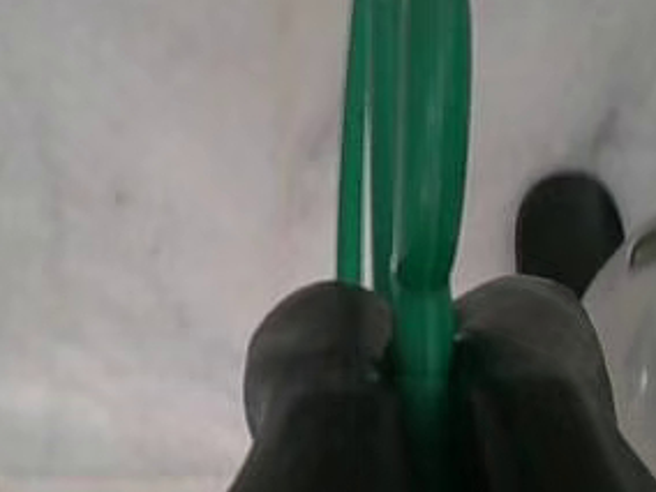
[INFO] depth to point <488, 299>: 8.9cm
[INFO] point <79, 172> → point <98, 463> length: 20.6cm
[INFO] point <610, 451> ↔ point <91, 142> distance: 61.5cm
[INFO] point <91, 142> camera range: 64.9cm
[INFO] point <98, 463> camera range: 65.7cm
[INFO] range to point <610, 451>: 6.9cm
